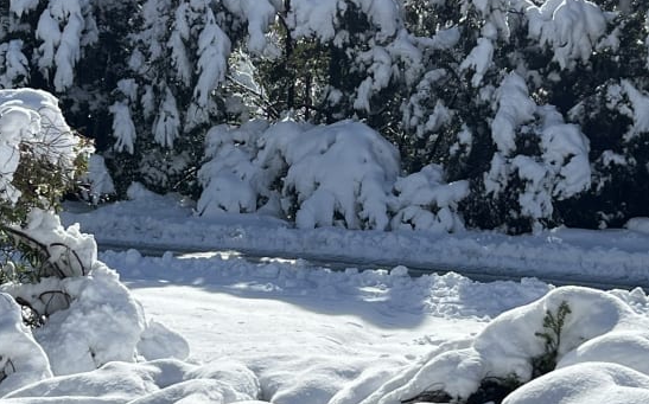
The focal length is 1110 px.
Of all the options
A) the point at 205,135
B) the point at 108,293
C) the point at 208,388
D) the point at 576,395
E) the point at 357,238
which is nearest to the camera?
the point at 576,395

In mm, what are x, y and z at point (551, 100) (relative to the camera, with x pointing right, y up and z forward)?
(3402, 1531, 16559)

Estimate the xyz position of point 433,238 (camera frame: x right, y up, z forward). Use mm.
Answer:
(1469, -495, 14852)

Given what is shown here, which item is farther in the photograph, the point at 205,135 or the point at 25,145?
the point at 205,135

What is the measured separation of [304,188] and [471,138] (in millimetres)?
2518

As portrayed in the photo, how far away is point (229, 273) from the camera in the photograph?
12.6m

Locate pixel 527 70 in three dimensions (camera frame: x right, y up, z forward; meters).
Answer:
(3.04, 1.97, 16.55)

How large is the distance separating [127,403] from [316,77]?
13.7 meters

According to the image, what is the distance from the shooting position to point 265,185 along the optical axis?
16701mm

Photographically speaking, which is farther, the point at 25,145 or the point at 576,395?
the point at 25,145

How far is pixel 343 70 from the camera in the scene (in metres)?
16.9

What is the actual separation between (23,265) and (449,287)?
5.43 m

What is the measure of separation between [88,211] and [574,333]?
1343cm

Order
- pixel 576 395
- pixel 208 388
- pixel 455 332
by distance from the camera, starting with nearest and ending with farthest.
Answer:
pixel 576 395, pixel 208 388, pixel 455 332

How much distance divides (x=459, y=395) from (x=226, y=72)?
1298 cm

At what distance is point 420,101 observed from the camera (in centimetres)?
1656

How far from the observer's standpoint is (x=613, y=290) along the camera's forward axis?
11.4 metres

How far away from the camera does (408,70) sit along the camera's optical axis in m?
16.9

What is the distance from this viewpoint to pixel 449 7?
17.6 metres

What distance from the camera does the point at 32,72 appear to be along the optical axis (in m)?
18.0

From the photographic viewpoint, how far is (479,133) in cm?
1600

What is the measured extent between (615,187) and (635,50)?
198 cm

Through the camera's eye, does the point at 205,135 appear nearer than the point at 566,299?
No
